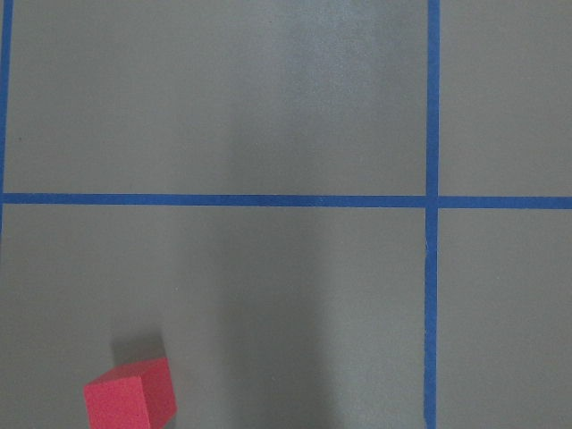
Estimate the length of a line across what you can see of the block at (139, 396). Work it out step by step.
Actual size ≈ 6.9 cm
Endpoints: (87, 406), (172, 391)
Size in the image = √((172 - 87)² + (406 - 391)²) = 86 px
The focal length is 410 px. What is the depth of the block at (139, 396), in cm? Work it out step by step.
Distance = focal length · actual size / size in the image = 410 · 6.9 / 86 = 32.9 cm
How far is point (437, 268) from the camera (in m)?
0.349
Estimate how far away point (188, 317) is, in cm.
37.2
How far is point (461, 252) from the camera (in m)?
0.347
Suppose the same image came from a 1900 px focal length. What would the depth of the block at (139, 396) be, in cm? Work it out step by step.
Distance = focal length · actual size / size in the image = 1900 · 6.9 / 86 = 152.4 cm
